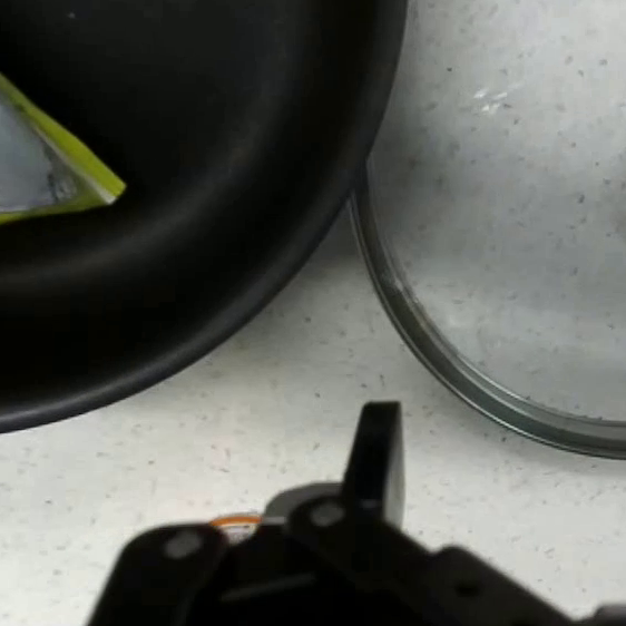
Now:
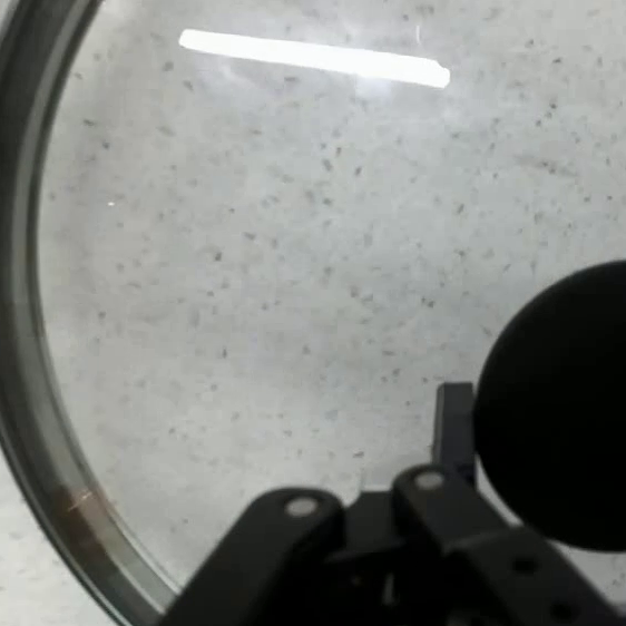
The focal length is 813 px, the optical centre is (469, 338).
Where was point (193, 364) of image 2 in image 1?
[551, 280]
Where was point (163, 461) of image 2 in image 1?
[519, 353]
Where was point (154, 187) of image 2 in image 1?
[544, 151]
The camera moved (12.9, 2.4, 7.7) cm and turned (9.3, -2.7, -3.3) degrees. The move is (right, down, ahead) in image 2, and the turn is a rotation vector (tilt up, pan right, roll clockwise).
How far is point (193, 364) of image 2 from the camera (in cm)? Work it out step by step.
In image 1: (551, 280)
Lens distortion: small
Without the rotation = (551, 280) rotated by (-9.3, 2.7, 3.3) degrees = (590, 418)
Shift in x = 590 − 193 = 397 px
Pixels from centre = 590 − 469 = 121 px
Depth = (focal length × move right − pixels from centre × move ahead) / shift = (813 × 12.9 − 121 × 7.7) / 397 = (10487.7 − 931.7) / 397 = 9556 / 397 = 24.1 cm
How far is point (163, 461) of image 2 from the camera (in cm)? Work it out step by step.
In image 1: (519, 353)
Lens distortion: small
Without the rotation = (519, 353) rotated by (-9.3, 2.7, 3.3) degrees = (554, 491)
Shift in x = 554 − 163 = 391 px
Pixels from centre = 554 − 469 = 85 px
Depth = (focal length × move right − pixels from centre × move ahead) / shift = (813 × 12.9 − 85 × 7.7) / 391 = (10487.7 − 654.5) / 391 = 9833.2 / 391 = 25.1 cm
